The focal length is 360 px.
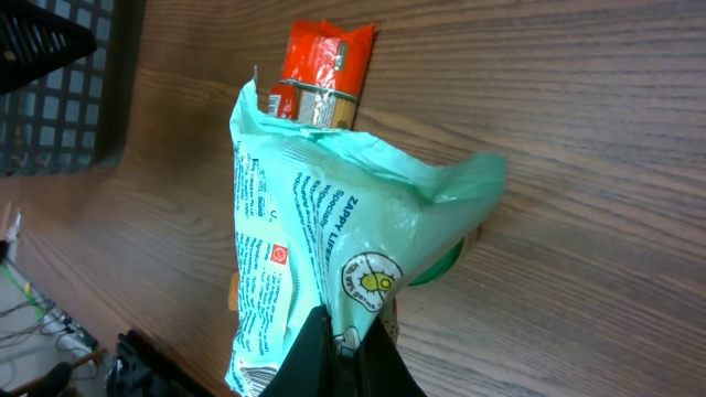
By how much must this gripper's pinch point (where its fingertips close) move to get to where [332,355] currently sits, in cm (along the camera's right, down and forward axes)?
(-0.4, 0.0, -1.7)

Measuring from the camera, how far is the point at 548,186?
0.258 meters

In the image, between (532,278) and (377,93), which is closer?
(532,278)

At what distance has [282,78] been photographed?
1.089ft

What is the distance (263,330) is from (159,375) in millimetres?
422

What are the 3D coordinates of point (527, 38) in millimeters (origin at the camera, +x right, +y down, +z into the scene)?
(133, -119, 264)

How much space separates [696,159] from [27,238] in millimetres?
948

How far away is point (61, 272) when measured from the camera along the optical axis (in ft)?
1.995

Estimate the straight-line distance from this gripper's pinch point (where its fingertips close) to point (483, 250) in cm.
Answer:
21.3

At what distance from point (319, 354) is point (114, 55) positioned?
0.548 m

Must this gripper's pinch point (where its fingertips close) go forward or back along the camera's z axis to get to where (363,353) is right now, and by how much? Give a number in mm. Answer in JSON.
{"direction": "back", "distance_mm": 26}

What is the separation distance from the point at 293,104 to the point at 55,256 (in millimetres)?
584

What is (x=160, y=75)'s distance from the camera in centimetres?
47.4

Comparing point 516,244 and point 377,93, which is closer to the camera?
point 516,244

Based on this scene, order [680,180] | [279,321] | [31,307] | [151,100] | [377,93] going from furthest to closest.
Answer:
1. [31,307]
2. [151,100]
3. [377,93]
4. [680,180]
5. [279,321]

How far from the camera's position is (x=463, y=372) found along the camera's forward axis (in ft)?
0.942

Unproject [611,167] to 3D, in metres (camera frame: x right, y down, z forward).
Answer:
(0.177, -0.020, 0.240)

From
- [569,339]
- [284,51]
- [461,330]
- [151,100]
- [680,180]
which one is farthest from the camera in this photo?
[151,100]

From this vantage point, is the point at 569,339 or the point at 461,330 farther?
the point at 461,330

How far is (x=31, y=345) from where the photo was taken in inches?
95.71

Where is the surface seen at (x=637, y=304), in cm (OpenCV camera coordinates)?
(19.0, 7.1, 23.4)

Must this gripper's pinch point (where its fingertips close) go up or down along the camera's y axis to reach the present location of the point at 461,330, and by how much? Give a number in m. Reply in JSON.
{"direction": "down", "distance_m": 0.073}

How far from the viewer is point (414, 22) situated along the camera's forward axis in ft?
1.006

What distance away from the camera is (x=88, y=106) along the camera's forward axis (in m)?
0.451

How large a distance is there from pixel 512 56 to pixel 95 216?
609 mm

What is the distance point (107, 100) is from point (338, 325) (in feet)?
1.740

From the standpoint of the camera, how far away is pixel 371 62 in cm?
32.6
